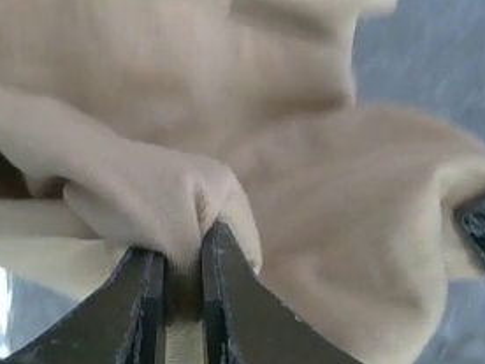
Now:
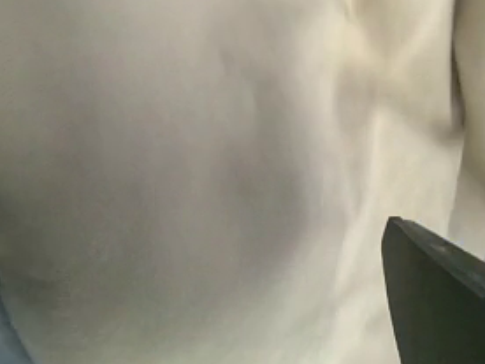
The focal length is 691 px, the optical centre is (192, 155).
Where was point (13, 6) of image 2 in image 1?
out of view
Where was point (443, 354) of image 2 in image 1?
on the gripper
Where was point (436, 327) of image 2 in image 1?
on the gripper
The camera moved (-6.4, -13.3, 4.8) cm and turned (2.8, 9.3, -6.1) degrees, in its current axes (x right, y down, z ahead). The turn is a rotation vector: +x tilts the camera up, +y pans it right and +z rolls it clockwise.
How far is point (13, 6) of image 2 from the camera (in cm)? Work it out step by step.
Same point in image 1: out of view, so can't triangulate
Estimated depth ≈ 12.3 cm
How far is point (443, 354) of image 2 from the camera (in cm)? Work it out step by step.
Same point in image 1: it moves with the camera, so can't triangulate
Estimated depth ≈ 11.4 cm
